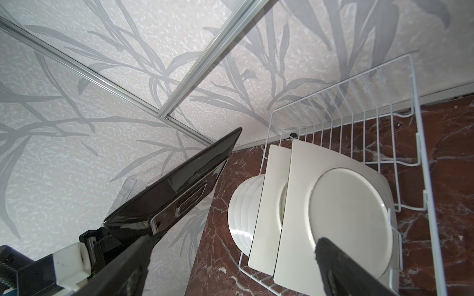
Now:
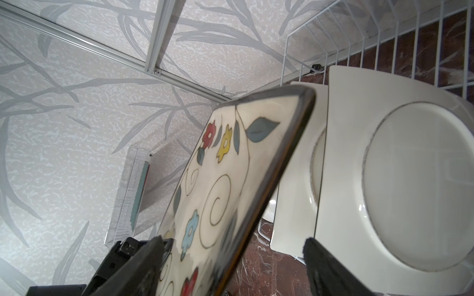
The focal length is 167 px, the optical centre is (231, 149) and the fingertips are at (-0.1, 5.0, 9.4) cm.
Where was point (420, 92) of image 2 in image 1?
[343, 162]
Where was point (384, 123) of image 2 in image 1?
[322, 177]
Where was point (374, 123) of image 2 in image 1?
[316, 176]
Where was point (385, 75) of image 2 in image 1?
[324, 149]
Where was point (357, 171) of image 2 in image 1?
[305, 204]
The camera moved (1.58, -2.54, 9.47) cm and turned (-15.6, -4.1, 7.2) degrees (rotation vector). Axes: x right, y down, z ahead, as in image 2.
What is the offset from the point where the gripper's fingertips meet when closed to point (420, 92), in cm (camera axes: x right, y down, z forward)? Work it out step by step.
Same point in image 1: (343, 162)
Lens distortion: small
With the camera's turn undone = (343, 162) rotated by (15.6, 4.1, -7.2) degrees = (363, 99)
Disparity in x = 363 − 420 = -57 px
Pixels from centre = 363 − 231 = 132 px
Depth = (focal length × move right − pixels from centre × move ahead) ÷ disparity = (167 × 1.58 − 132 × 9.47) ÷ (-57) = (263.86 − 1250.04) ÷ (-57) = -986.18 ÷ (-57) = 17.3 cm
Right of the camera ≈ 19.7 cm
Down from the camera ≈ -5.5 cm
From the fingertips = (right, down, depth) − fingertips = (19.7, -5.5, 17.3) − (-0.1, 5.0, 9.4) = (19.8, -10.5, 7.9) cm
If I closed now, would that point be between the fingertips? no
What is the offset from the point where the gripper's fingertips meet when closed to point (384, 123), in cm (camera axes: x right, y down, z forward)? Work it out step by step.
Same point in image 1: (322, 177)
Lens distortion: small
With the camera's turn undone = (322, 177) rotated by (15.6, 4.1, -7.2) degrees = (338, 119)
Disparity in x = 338 − 384 = -46 px
Pixels from centre = 338 − 231 = 107 px
Depth = (focal length × move right − pixels from centre × move ahead) ÷ disparity = (167 × 1.58 − 107 × 9.47) ÷ (-46) = (263.86 − 1013.29) ÷ (-46) = -749.43 ÷ (-46) = 16.3 cm
Right of the camera ≈ 15.1 cm
Down from the camera ≈ -2.4 cm
From the fingertips = (right, down, depth) − fingertips = (15.1, -2.4, 16.3) − (-0.1, 5.0, 9.4) = (15.2, -7.4, 6.9) cm
If I closed now, would that point be between the fingertips? no
